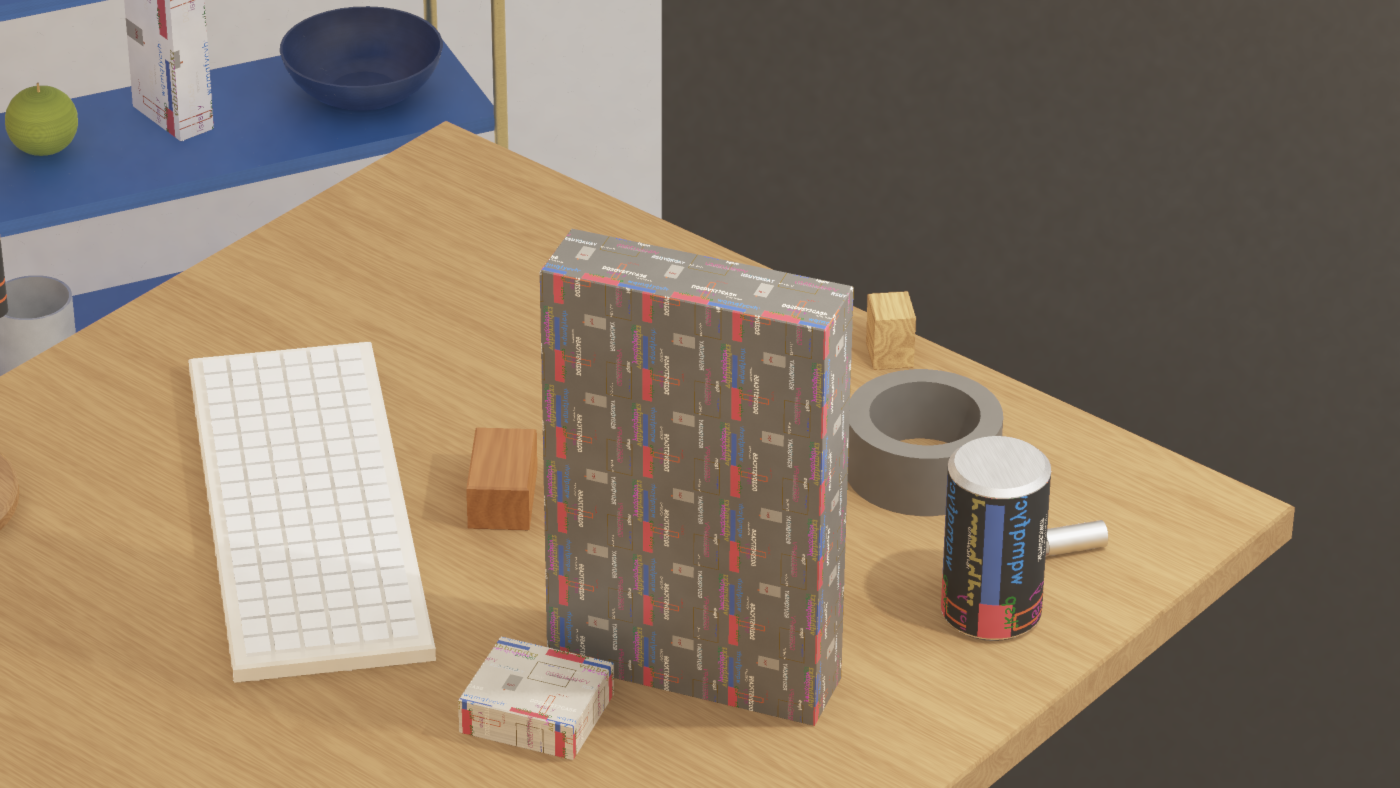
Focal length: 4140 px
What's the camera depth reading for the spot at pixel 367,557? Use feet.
about 9.0 ft
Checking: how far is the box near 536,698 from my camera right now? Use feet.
about 8.5 ft
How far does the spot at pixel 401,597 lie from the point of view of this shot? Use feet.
about 8.9 ft
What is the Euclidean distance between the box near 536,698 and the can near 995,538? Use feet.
about 1.0 ft
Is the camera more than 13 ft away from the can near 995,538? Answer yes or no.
no
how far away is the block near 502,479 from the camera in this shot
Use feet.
about 9.1 ft
